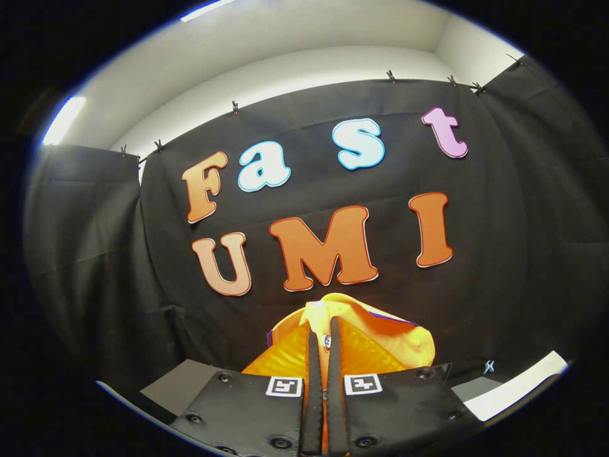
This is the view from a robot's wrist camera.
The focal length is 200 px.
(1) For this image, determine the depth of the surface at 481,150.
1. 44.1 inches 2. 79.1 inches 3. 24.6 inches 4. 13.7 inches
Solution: 3
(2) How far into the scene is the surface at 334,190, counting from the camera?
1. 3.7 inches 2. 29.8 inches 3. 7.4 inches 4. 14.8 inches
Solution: 2
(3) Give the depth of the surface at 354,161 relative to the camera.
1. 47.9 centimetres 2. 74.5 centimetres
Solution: 2
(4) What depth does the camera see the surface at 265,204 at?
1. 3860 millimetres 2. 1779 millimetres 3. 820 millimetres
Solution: 3
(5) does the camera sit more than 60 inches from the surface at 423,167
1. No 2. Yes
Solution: 1
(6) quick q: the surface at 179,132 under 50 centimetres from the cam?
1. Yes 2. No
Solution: 2
